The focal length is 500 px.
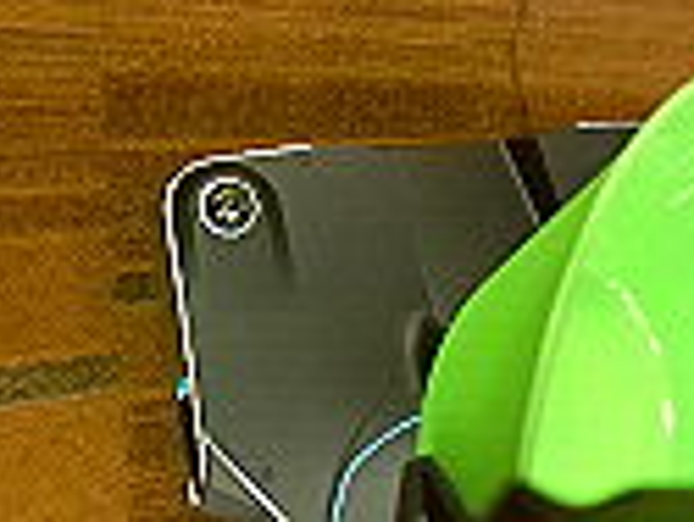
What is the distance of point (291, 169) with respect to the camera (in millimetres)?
492

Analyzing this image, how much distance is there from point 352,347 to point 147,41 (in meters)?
0.605

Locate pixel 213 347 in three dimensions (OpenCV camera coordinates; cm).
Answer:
(-11.3, 7.4, 43.2)

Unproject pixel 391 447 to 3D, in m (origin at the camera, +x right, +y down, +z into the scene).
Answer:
(0.038, 0.159, 0.428)

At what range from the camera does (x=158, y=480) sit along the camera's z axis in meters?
0.662

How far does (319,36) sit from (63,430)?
0.707 metres

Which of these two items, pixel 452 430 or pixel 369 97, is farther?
pixel 369 97

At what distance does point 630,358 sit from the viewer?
0.177 meters

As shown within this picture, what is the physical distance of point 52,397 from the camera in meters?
0.651

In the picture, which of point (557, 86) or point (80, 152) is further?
point (557, 86)

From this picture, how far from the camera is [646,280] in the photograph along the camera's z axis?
17.4 cm

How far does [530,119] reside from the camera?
3.101ft

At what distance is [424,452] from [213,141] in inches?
27.79

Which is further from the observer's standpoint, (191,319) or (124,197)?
(124,197)

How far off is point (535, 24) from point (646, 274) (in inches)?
38.71

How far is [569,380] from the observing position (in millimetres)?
170

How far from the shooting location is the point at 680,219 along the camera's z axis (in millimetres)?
167

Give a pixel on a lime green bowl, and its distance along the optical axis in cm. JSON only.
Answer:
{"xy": [669, 308], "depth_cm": 17.8}
